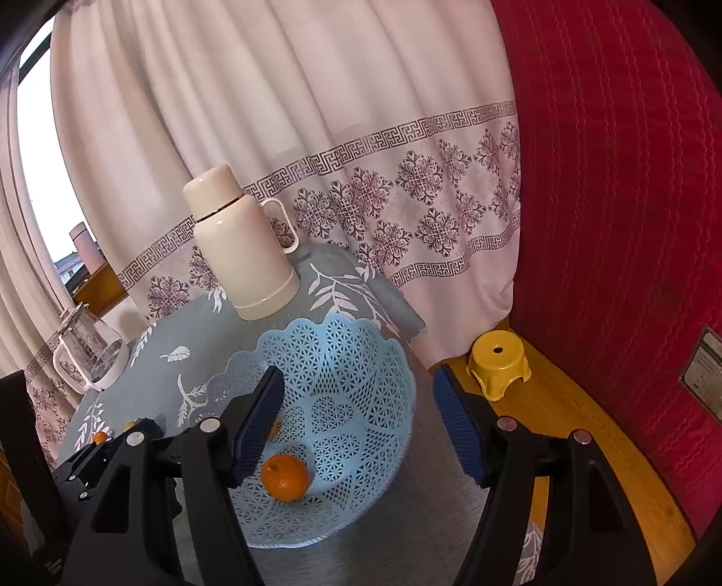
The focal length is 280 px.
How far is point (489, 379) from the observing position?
0.863 meters

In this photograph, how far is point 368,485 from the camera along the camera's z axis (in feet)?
0.513

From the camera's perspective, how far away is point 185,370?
1.222 ft

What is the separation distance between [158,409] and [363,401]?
0.332 m

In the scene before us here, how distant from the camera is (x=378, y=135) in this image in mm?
608

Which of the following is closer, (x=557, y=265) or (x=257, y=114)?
(x=257, y=114)

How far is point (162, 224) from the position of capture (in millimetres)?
537

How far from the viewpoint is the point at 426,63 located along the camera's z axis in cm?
51.9

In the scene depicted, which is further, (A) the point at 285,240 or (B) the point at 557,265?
(B) the point at 557,265

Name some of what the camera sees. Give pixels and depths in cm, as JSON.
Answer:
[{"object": "yellow stool", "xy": [496, 363], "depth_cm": 85.2}, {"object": "basket", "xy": [338, 324], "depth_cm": 26.2}, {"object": "smaller orange", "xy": [286, 477], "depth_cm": 16.4}]

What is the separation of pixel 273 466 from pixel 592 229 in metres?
0.878

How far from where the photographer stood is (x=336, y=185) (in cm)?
56.6

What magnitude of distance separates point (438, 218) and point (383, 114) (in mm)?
309

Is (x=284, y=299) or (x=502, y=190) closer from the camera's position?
(x=284, y=299)

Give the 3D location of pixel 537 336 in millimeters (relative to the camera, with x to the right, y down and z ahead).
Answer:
(697, 153, 912)

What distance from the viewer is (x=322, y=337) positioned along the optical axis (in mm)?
274

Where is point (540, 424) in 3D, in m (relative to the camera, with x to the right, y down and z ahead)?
(0.604, 0.424, 0.705)

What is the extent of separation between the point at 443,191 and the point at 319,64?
45.7 cm
